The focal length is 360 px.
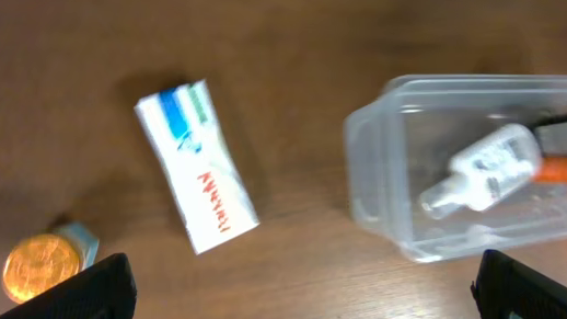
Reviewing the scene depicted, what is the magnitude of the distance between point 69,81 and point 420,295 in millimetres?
365

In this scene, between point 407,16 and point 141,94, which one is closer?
point 141,94

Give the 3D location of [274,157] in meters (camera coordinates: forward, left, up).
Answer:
(0.318, 0.008, 0.002)

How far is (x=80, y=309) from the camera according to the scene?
0.256 ft

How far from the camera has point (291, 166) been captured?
1.056ft

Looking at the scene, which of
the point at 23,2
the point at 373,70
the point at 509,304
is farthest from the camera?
the point at 373,70

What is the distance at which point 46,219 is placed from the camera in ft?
0.896

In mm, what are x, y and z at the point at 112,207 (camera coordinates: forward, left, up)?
(284, 131, -37)

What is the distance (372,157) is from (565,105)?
0.249 metres

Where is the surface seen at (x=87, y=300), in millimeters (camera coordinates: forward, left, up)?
(80, 42, -30)

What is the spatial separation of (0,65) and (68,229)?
0.132 meters

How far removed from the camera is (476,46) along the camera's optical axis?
0.379m

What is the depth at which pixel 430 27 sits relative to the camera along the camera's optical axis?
365 millimetres

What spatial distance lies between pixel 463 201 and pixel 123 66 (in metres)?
0.325

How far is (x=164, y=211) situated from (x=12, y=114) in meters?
0.129

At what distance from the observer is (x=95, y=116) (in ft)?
0.933

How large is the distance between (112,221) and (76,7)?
0.170m

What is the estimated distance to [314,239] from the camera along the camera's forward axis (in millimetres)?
324

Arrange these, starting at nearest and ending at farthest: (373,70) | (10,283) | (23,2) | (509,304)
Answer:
(509,304) → (10,283) → (23,2) → (373,70)

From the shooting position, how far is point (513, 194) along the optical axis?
381 millimetres

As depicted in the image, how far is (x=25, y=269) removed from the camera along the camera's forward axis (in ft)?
0.723

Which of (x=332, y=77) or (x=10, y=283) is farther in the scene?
(x=332, y=77)

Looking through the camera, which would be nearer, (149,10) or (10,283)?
(10,283)
